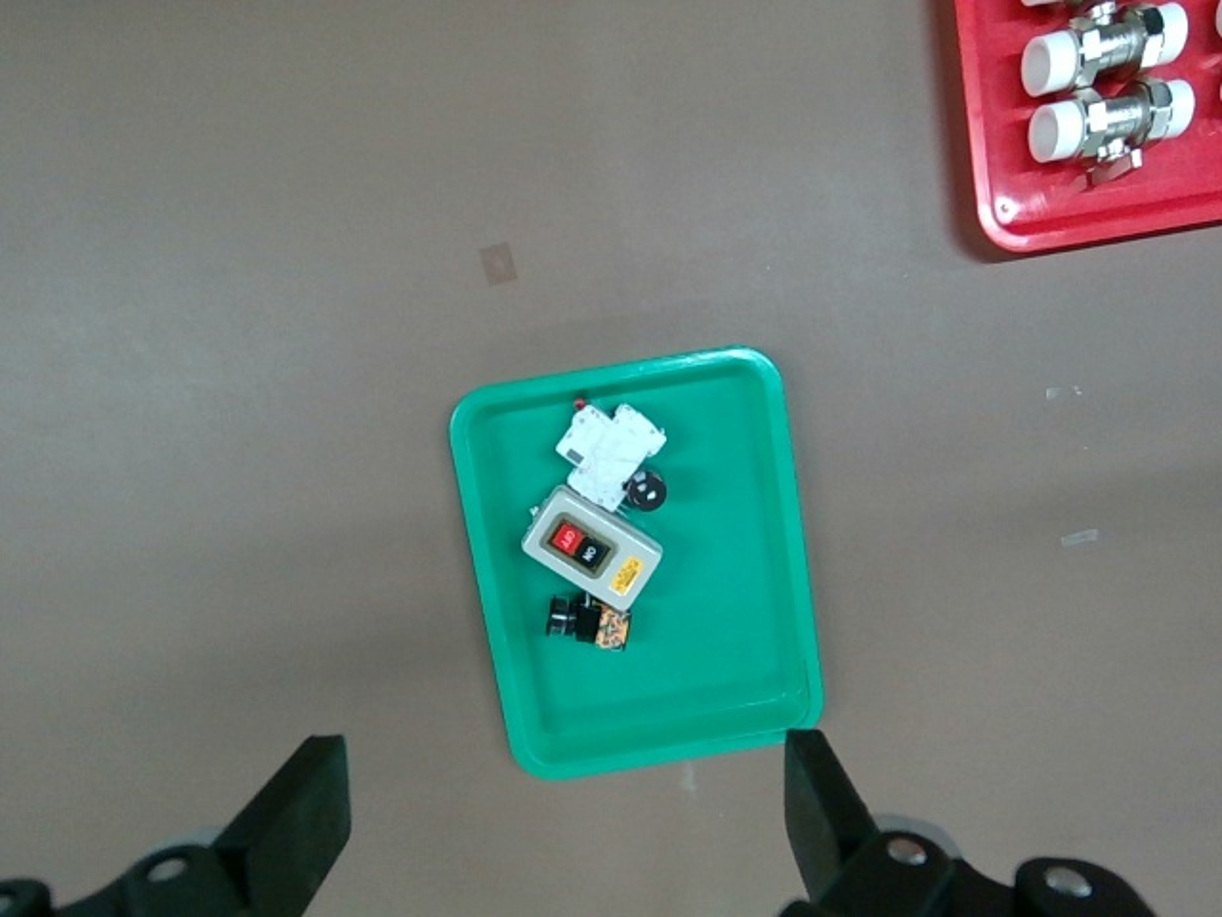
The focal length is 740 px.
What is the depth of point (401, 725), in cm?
63.7
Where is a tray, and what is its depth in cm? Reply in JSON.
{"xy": [715, 673], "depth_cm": 63.5}
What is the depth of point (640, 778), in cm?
64.8
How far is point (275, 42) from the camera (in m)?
0.561
